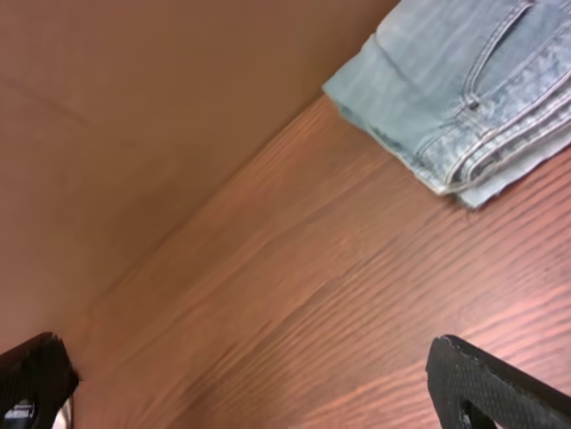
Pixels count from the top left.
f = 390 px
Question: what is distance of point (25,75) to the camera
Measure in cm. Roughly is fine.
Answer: 38 centimetres from the camera.

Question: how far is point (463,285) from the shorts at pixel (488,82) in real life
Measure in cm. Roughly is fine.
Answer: 20 centimetres

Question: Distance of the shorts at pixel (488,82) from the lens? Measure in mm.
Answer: I'd estimate 391 millimetres.

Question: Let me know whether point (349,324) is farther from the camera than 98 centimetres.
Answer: nope

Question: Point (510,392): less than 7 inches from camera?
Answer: yep

